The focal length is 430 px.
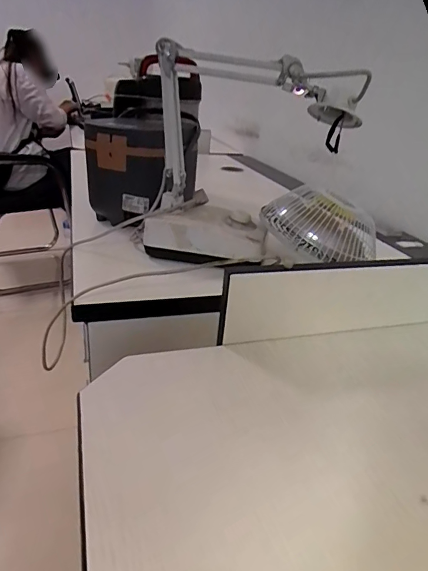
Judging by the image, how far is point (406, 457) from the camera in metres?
0.358

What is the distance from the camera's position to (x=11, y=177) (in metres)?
2.087

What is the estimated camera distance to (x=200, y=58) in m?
0.676

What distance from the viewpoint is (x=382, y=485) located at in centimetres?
33.7

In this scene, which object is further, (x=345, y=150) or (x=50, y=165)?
(x=50, y=165)

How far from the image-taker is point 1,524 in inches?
66.16

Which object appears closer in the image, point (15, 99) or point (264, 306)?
point (264, 306)

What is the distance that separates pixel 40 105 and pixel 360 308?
2.124m

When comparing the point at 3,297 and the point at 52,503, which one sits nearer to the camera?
the point at 52,503

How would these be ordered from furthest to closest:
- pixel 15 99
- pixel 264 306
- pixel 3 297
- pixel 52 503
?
pixel 3 297 → pixel 15 99 → pixel 52 503 → pixel 264 306

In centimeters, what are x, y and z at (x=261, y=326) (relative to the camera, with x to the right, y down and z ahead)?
(5.6, 4.8, 50.3)

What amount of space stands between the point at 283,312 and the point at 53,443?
141.5cm

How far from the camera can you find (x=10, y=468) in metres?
1.618

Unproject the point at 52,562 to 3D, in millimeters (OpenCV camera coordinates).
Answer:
(-652, 1117, 1739)

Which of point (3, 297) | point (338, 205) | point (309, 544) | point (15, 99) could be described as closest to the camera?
point (309, 544)

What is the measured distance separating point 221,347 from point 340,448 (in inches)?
6.61

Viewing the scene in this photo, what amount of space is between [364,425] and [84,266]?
0.520 metres

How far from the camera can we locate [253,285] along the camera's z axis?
0.476 meters

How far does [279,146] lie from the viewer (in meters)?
1.648

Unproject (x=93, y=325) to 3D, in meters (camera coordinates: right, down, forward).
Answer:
(-0.158, 0.053, 0.565)

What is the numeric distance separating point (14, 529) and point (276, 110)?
6.216 feet

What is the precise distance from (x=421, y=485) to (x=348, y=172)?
3.052 feet

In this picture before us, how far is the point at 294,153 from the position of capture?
1.439m
